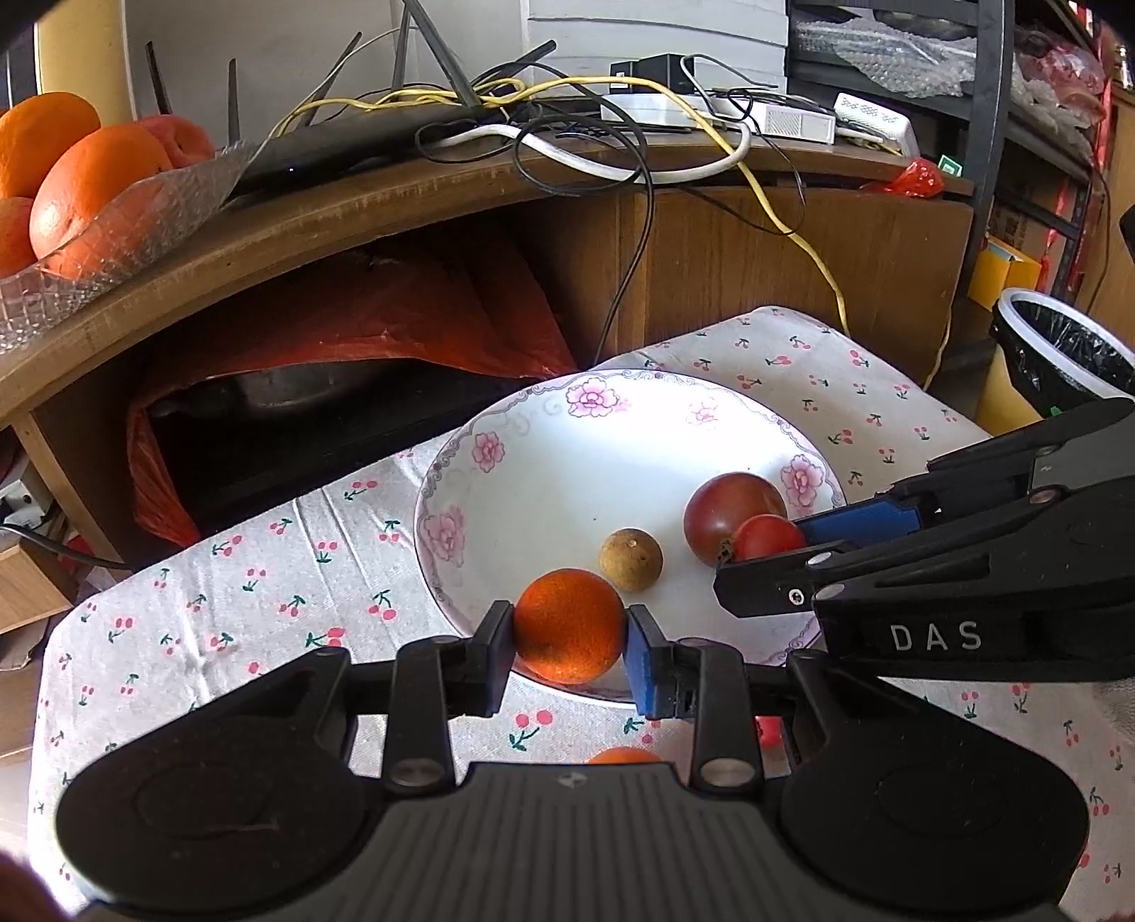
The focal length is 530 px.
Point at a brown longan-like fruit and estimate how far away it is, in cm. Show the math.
Location: (630, 559)
Edge pixels: (607, 537), (656, 582)
Span in the image = sqrt((656 - 607)**2 + (582 - 537)**2) = 67 px
Physical span ~ 2.6 cm
Depth = focal length * physical span / span in the image = 530 * 2.6 / 67 = 20.6 cm
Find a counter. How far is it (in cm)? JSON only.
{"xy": [235, 568], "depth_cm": 22.1}
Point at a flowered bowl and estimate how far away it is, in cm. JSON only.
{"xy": [497, 454], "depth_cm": 25.4}
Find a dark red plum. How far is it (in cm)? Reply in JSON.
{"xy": [731, 515], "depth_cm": 19.5}
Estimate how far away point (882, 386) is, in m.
0.311
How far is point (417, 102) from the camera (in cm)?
35.2
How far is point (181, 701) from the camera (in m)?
0.171
